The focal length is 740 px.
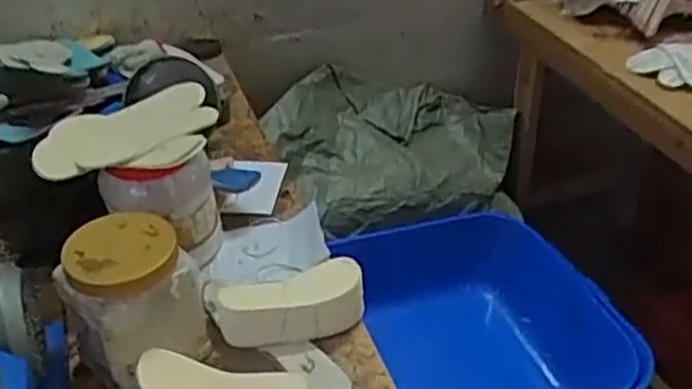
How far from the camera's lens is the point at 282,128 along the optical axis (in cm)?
158.4

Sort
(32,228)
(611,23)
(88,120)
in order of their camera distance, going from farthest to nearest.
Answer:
1. (611,23)
2. (32,228)
3. (88,120)

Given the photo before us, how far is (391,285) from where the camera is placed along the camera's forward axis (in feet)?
5.436

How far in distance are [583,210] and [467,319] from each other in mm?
382

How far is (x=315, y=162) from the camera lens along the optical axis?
1629 millimetres

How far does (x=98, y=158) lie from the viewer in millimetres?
877

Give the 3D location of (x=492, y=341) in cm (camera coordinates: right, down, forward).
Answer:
(33.8, 33.9, 172.2)

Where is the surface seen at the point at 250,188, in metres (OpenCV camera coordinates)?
(-0.138, -0.009, 1.068)

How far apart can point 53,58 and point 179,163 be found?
1.769ft

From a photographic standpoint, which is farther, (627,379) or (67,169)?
(627,379)

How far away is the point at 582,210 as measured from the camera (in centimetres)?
178.0

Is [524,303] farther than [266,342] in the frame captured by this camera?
Yes

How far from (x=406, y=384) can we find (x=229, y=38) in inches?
33.54

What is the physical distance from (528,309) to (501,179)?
308mm

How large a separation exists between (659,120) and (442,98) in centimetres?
68.2

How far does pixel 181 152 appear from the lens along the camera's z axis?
0.898 metres

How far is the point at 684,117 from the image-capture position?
127.1cm

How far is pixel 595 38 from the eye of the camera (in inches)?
58.47

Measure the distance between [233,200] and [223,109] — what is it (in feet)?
0.880

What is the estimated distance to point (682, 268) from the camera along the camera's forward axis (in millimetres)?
1758

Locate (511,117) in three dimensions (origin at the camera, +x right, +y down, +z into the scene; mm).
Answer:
(399, -186, 1806)

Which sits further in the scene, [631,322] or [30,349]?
[631,322]

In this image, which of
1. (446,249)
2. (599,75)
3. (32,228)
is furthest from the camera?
(446,249)
